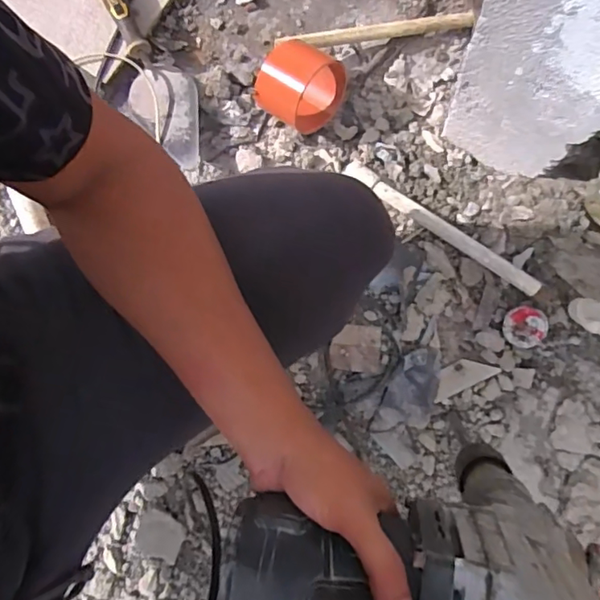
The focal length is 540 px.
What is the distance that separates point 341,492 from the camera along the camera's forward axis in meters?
0.353

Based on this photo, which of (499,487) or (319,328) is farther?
(319,328)

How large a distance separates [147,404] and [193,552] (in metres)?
0.343

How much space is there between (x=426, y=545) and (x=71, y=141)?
32.8 centimetres

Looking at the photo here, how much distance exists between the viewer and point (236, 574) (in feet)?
1.171

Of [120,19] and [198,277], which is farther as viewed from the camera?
[120,19]

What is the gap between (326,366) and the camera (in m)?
0.741

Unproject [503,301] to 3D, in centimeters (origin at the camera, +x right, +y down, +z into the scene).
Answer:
(27.0, -0.1, 70.4)

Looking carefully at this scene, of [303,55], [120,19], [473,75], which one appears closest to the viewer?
[473,75]

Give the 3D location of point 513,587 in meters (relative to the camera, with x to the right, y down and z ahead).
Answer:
(0.125, 0.164, 0.328)

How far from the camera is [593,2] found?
34.6 cm

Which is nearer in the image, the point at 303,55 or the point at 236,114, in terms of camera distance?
the point at 303,55

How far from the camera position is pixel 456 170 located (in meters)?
0.718

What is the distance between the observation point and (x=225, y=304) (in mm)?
402

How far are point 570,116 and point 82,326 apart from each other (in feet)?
1.564

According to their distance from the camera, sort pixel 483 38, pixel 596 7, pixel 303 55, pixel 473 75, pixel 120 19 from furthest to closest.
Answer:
pixel 120 19 > pixel 303 55 > pixel 473 75 > pixel 483 38 > pixel 596 7

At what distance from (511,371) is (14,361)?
1.879 feet

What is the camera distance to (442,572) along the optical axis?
335 mm

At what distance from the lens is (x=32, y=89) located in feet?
0.940

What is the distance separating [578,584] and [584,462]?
0.378 metres

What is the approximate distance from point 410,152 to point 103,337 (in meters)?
0.484

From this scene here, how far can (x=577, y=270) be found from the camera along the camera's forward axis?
679 mm

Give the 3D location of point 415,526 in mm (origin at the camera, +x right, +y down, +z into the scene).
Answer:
(77, 146, 369)
